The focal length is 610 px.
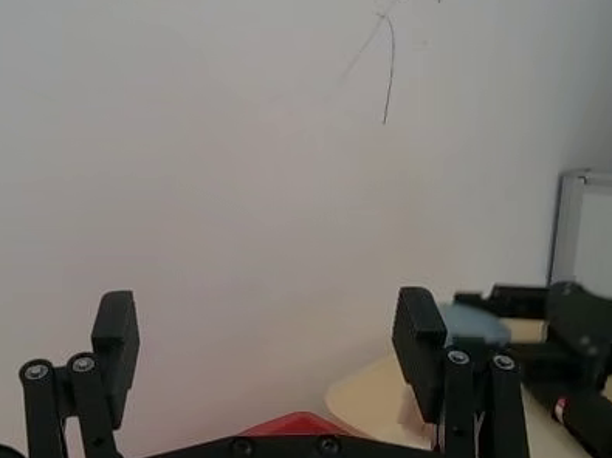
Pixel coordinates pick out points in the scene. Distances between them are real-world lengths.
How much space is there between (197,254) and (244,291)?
6.4 cm

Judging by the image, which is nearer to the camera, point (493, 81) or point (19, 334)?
point (19, 334)

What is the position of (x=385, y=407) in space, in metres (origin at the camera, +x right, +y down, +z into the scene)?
(0.078, 0.179, 0.609)

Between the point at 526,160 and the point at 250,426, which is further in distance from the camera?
the point at 526,160

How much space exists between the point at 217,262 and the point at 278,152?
0.115 metres

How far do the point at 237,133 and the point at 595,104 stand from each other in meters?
0.751

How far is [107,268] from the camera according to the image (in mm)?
424

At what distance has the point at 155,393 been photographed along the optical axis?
1.543 ft

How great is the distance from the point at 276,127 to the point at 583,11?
640 millimetres

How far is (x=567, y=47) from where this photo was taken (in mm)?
927

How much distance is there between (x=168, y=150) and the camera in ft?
1.498

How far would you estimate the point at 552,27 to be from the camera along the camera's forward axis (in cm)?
88.4

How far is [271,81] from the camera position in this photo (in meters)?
0.529

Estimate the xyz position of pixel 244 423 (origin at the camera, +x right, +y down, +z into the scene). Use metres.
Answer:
(-0.058, 0.181, 0.558)

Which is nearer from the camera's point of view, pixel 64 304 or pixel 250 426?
pixel 64 304

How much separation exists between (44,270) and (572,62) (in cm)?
84.2

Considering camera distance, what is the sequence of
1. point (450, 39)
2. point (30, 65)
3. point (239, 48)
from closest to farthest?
point (30, 65), point (239, 48), point (450, 39)

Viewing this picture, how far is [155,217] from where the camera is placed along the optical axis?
1.477 feet

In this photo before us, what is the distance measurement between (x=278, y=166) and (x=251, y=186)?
3.6cm

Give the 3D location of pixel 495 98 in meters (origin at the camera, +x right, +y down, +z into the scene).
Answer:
(0.240, -0.167, 0.806)

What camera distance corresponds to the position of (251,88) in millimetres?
513

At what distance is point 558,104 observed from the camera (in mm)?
936

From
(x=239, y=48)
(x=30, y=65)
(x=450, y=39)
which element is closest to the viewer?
(x=30, y=65)
